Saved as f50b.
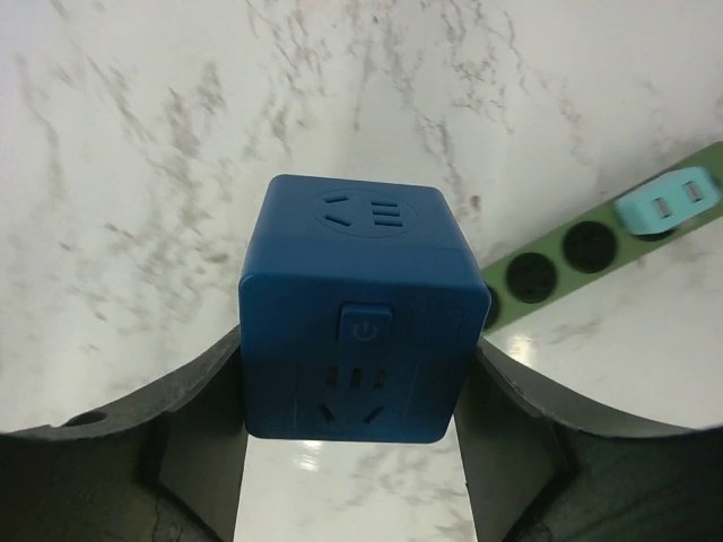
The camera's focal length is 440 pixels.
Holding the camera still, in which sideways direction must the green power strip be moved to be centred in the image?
left
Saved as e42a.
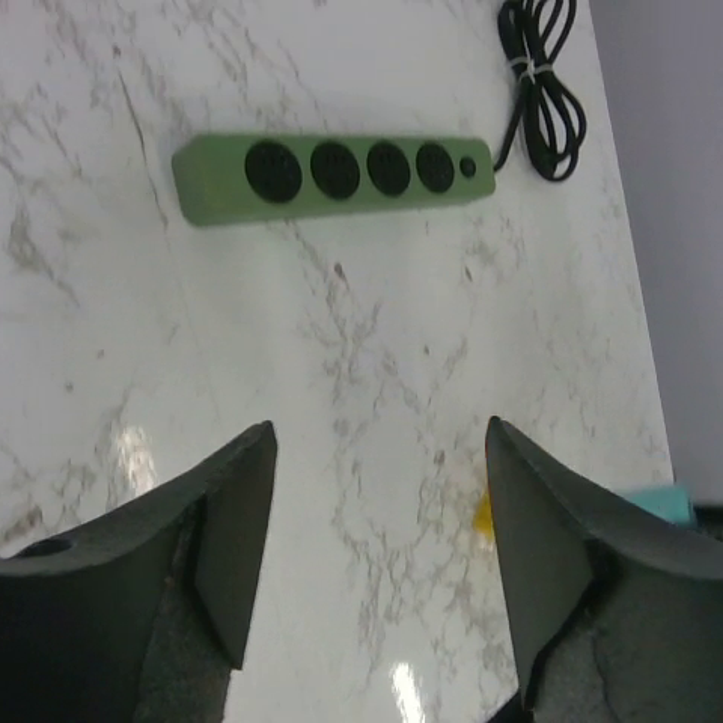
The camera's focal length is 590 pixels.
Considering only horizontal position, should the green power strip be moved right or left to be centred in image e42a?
right
